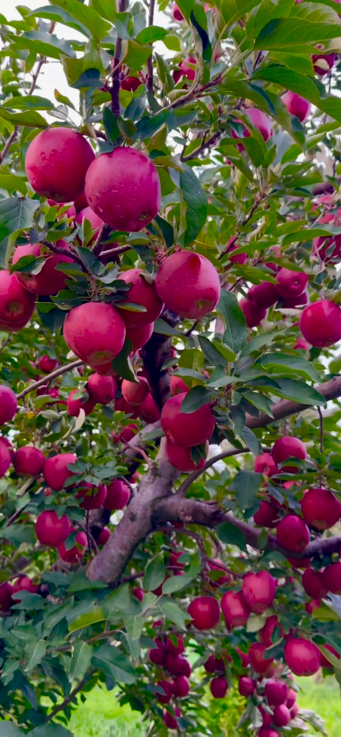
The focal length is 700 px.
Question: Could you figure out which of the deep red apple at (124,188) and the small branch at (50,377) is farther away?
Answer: The small branch.

